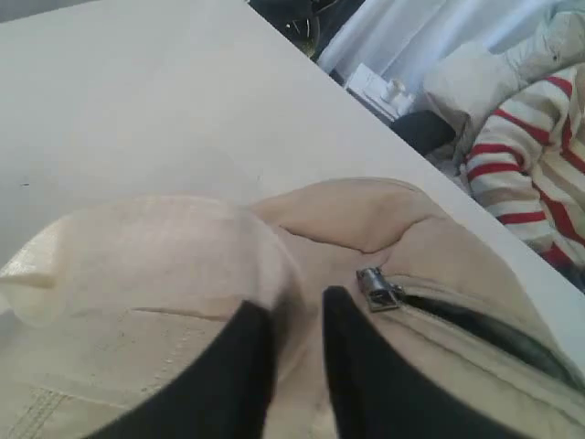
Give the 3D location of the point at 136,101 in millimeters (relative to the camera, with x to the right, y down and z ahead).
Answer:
(-152, -96, 444)

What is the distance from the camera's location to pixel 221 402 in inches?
2.68

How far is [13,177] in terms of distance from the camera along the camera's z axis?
13.07 inches

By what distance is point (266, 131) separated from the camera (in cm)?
52.1

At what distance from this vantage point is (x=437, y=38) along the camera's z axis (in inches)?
72.76

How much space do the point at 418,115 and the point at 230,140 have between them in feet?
2.27

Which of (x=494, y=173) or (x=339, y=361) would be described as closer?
(x=339, y=361)

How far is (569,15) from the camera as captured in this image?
102.5cm

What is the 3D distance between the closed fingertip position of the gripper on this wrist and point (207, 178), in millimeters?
322

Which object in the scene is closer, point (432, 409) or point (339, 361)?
point (432, 409)

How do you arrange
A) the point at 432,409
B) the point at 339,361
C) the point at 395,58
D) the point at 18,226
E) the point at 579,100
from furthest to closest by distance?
1. the point at 395,58
2. the point at 579,100
3. the point at 18,226
4. the point at 339,361
5. the point at 432,409

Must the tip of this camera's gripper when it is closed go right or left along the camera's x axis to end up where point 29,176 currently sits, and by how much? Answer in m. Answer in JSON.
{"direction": "left", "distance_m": 0.196}

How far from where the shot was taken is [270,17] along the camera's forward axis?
132.8 cm

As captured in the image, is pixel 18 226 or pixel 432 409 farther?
pixel 18 226

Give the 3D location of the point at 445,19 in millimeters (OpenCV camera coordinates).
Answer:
(613, -712, 1802)

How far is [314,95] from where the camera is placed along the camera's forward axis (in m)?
0.63

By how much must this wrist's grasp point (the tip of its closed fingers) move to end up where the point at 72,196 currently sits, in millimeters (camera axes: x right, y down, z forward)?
(-169, -34, 227)

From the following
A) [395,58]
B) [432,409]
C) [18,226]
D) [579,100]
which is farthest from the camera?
[395,58]

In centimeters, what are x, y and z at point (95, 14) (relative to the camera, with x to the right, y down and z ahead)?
(-21.1, -20.0, 49.1)

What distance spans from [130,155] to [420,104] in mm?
909

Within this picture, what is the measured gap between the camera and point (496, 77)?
109.1cm

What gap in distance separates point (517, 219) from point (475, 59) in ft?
1.36

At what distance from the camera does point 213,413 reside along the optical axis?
0.214 feet

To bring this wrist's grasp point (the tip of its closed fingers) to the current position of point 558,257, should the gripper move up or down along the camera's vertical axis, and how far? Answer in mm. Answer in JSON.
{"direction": "down", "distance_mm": 91}

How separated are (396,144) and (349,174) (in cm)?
14.5

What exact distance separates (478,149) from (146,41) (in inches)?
30.47

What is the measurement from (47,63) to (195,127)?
142 mm
